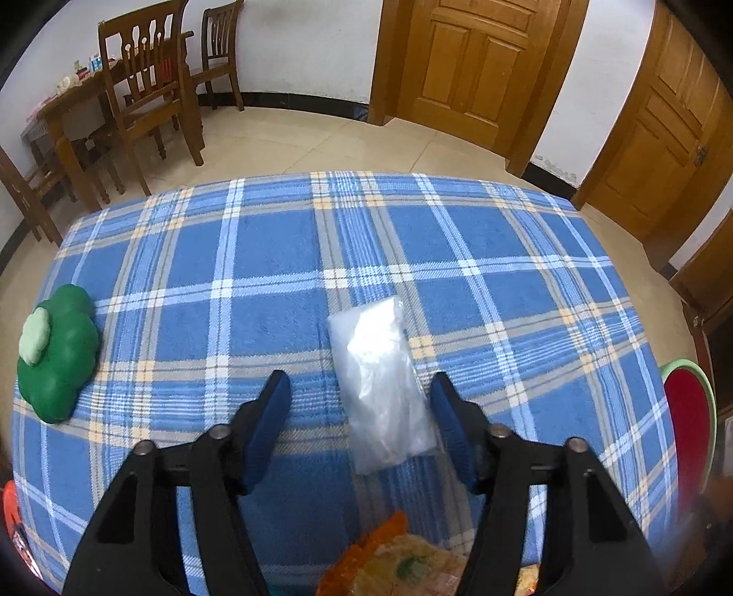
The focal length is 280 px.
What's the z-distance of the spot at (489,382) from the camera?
~13.3 centimetres
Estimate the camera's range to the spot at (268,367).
~12.8 centimetres
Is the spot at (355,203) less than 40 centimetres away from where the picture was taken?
yes
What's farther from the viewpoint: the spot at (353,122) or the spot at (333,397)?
the spot at (353,122)
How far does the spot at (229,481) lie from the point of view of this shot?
~6.0 centimetres
